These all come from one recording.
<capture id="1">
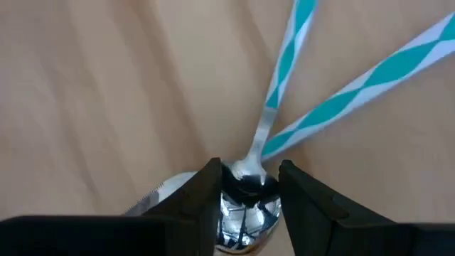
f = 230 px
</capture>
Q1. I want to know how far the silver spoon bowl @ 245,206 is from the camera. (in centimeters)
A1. 9.8

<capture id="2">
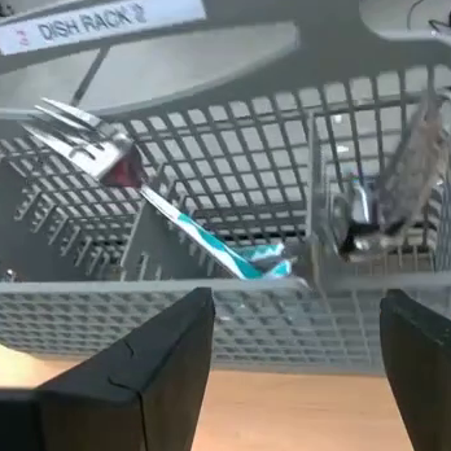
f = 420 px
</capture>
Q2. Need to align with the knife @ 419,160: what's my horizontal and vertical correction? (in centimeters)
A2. 5.4 to the right / 2.4 up

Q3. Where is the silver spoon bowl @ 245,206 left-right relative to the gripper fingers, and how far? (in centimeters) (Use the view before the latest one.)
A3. 0.4 to the left

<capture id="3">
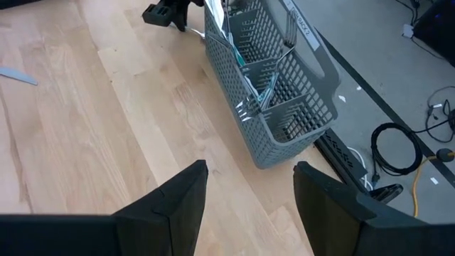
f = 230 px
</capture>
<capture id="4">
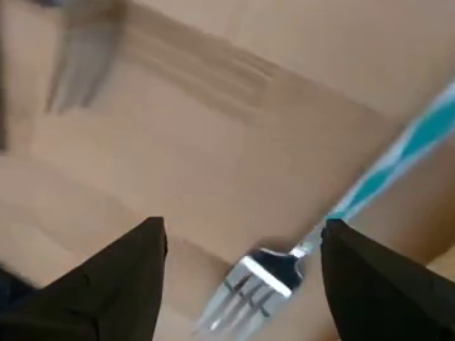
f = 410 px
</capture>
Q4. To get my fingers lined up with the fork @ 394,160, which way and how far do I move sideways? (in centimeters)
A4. 5.7 to the right

